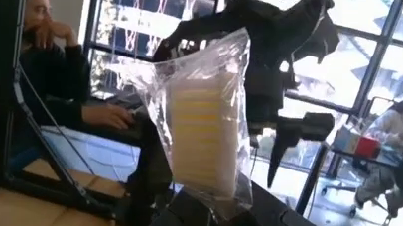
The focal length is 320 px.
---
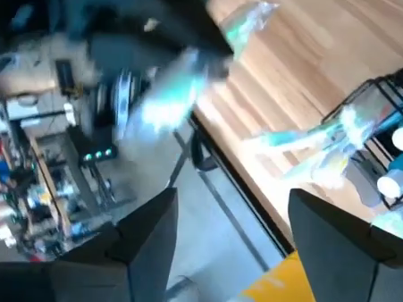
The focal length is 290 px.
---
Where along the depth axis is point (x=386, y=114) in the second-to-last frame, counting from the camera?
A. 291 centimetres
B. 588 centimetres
A
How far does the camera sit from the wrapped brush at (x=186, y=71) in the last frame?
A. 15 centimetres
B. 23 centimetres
A
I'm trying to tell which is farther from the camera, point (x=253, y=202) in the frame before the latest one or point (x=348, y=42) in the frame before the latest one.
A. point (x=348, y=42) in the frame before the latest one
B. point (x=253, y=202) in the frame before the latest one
A
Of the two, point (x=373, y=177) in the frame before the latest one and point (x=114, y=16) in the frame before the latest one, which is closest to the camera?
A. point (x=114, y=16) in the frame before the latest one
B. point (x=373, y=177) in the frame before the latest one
B
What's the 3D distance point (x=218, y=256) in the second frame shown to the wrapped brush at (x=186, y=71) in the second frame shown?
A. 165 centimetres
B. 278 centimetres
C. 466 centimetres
B
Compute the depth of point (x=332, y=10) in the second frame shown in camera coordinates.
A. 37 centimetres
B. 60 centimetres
A
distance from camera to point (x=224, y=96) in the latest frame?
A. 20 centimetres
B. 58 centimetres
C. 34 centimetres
B
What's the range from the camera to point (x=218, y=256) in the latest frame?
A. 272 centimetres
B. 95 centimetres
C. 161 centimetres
A
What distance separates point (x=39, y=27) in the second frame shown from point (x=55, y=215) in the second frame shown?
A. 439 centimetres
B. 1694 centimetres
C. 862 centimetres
A
